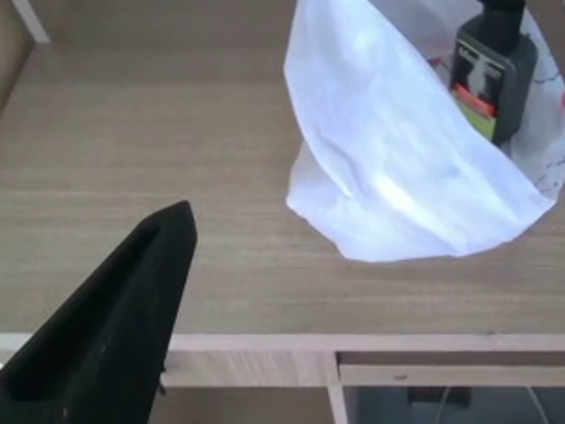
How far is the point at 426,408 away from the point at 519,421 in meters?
0.160

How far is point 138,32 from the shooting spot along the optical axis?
2.115 feet

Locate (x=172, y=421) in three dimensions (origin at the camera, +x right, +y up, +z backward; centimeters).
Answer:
(-15.7, -29.9, -90.5)

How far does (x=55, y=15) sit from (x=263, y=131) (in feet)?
0.853

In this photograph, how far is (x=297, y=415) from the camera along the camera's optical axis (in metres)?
0.960

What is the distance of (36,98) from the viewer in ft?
1.969

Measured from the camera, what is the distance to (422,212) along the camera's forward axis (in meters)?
0.418

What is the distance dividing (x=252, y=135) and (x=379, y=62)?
165mm

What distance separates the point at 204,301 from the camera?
0.454m

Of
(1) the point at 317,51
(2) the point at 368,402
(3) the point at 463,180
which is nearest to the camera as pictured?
(3) the point at 463,180

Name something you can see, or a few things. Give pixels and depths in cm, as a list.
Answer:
- bag (388, 141): 41.3 cm

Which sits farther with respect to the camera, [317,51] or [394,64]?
[317,51]

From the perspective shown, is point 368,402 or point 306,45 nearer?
point 306,45

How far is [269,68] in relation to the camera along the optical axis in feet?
1.951

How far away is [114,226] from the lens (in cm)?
50.4

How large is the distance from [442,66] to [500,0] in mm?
155

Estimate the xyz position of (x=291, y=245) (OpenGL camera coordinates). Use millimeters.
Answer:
(6, -26, -473)

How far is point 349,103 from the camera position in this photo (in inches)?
16.80
